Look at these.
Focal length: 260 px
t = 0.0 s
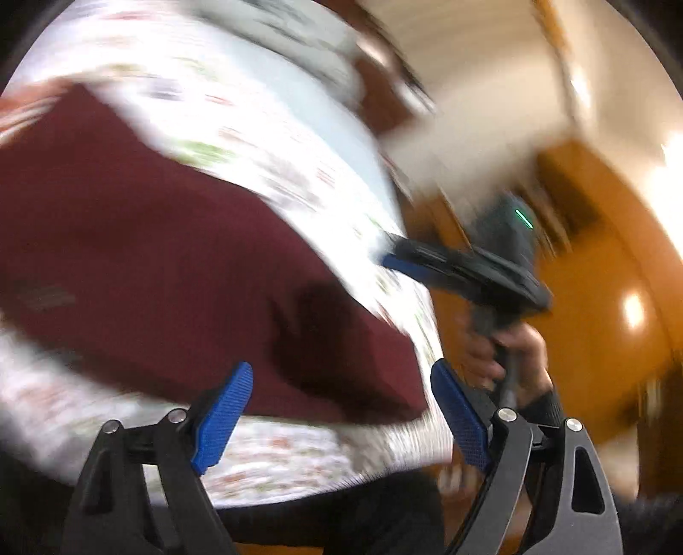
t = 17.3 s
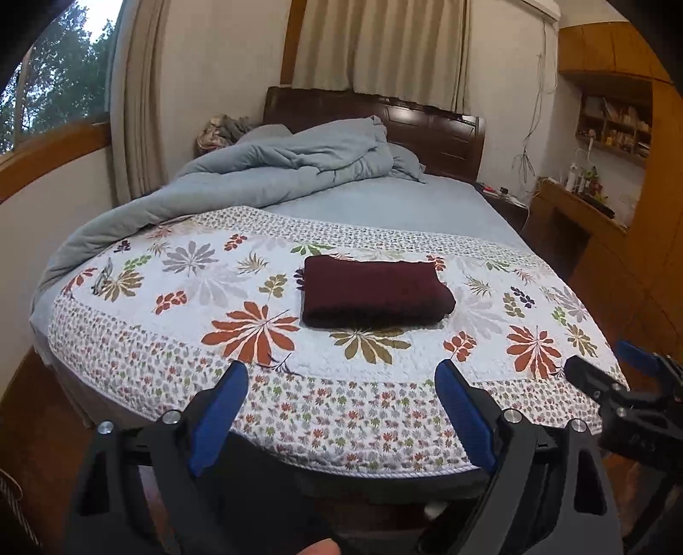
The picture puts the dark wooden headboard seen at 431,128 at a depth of 1695 millimeters.
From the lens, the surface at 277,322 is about 481 millimeters away.
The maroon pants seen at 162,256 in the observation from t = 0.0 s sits 149 millimeters from the camera.
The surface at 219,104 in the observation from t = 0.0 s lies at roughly 302 millimeters from the camera.
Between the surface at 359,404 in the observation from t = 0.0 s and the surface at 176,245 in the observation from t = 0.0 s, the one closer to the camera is the surface at 176,245 in the observation from t = 0.0 s.
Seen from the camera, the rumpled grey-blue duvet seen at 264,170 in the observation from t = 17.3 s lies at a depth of 1086 millimeters.
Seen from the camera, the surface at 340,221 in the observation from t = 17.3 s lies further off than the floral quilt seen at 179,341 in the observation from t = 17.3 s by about 550 millimeters.
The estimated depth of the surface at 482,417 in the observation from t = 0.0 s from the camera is 69 millimeters.
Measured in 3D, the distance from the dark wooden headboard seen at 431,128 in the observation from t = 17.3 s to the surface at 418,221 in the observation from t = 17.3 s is 1277 millimeters.
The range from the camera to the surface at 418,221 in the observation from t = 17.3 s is 1005 millimeters.
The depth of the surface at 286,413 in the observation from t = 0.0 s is 209 millimeters.
